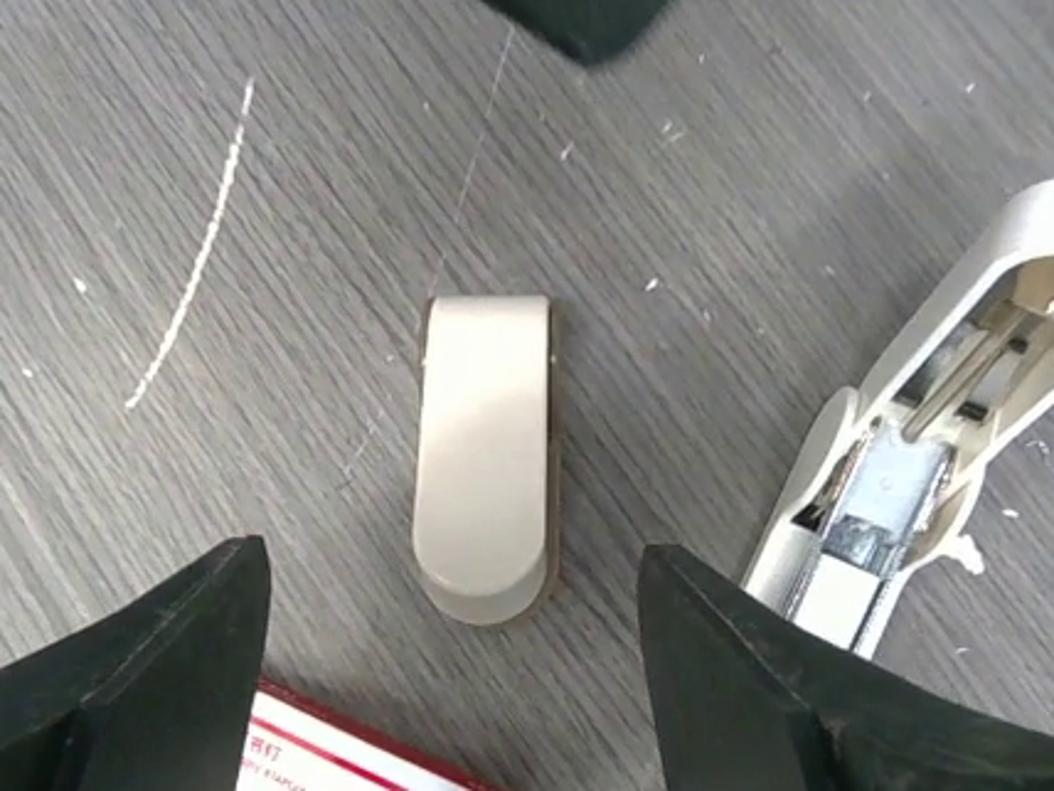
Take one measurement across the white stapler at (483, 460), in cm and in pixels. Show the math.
Actual size ~ 2.4 cm
Edge pixels: (419, 460), (555, 460)
Size in pixels = 555 - 419 = 136 px
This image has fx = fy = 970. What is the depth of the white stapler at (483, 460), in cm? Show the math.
Depth = focal length * actual size / size in pixels = 970 * 2.4 / 136 = 17.1 cm
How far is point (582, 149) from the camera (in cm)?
21.0
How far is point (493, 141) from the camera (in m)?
0.212
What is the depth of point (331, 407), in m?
0.211
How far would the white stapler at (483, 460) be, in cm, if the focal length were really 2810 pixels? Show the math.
Depth = focal length * actual size / size in pixels = 2810 * 2.4 / 136 = 49.6 cm
